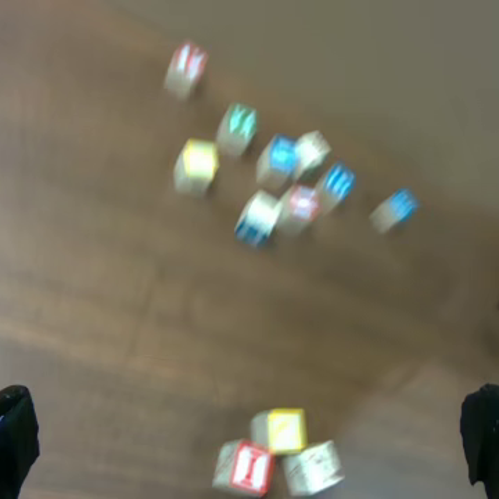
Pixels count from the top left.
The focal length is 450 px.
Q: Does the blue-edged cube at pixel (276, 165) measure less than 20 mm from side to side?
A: No.
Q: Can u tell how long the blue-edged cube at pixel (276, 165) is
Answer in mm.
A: 56 mm.
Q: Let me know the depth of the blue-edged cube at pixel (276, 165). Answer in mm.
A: 485 mm.
